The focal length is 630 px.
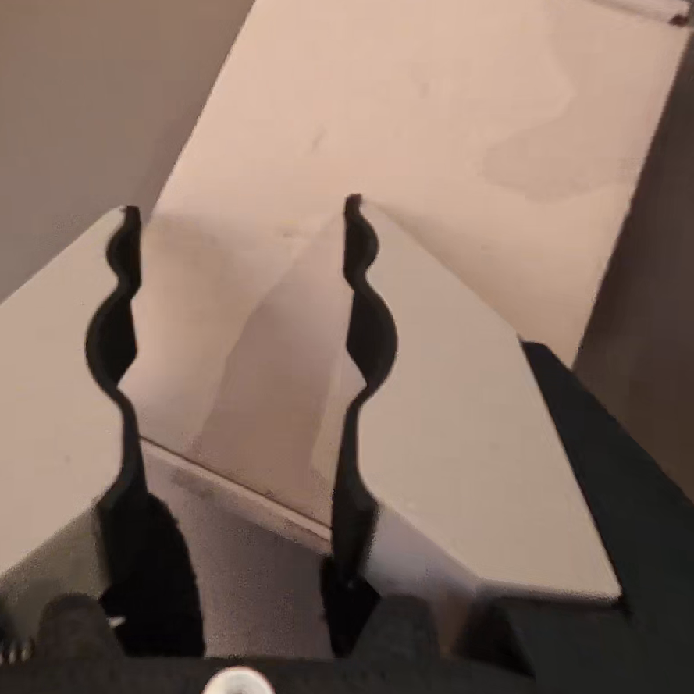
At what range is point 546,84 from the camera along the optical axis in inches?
6.25

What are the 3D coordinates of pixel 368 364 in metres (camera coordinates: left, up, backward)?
(-0.002, -0.002, -0.109)

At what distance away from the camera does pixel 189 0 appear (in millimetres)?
209

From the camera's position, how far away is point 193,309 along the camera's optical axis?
0.146 metres

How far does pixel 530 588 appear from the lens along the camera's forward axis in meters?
0.069

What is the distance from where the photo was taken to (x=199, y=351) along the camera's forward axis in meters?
0.146

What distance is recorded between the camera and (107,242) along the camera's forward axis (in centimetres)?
11.0

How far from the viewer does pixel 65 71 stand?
0.203m

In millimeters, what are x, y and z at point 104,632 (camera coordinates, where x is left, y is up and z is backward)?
(23, -26, -58)

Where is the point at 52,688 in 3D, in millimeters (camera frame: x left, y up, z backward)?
(24, -27, -50)

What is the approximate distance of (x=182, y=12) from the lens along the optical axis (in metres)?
0.208

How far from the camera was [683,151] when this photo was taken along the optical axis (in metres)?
0.215
